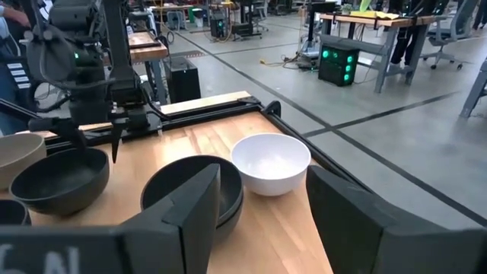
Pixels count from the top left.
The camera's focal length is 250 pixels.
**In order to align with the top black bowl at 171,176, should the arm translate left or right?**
left

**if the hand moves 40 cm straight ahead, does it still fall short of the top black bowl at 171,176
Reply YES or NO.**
NO

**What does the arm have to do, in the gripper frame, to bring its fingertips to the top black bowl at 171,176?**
left 13.2 cm / down 15.4 cm / forward 26.8 cm

